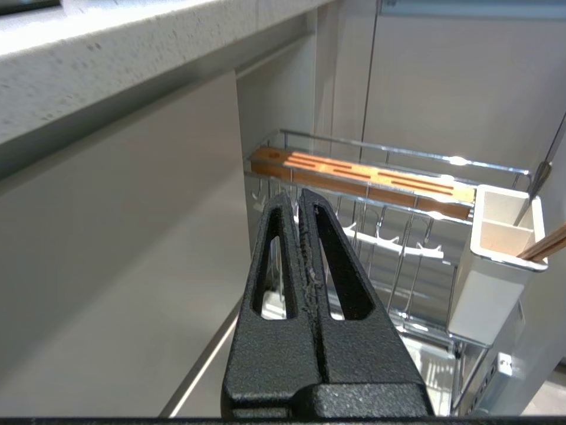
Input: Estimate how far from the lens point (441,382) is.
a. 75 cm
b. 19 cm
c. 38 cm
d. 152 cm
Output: a
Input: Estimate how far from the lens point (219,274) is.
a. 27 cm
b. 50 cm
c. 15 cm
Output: b
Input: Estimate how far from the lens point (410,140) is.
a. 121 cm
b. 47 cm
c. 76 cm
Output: c
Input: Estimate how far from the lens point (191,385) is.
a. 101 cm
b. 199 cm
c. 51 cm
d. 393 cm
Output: c
